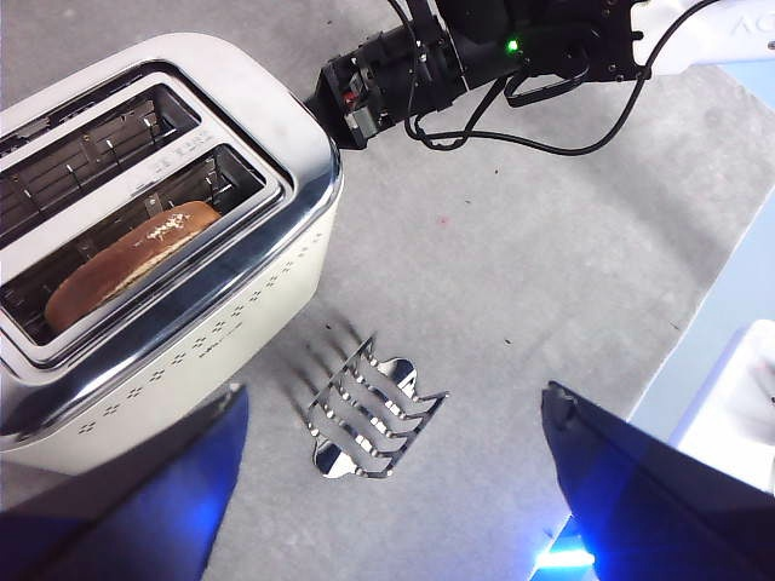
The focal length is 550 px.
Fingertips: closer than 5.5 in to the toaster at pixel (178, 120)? no
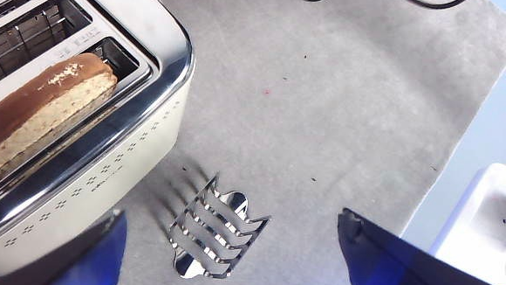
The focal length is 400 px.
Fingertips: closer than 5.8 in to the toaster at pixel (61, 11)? no
